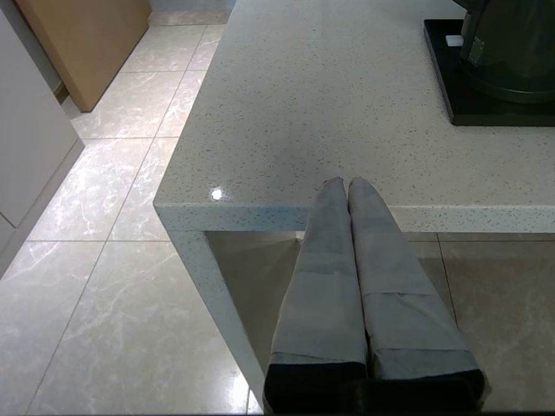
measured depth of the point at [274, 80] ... 2 ft
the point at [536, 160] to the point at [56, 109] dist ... 7 ft
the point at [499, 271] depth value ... 4 ft
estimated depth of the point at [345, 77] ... 2 ft
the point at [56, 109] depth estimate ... 6 ft
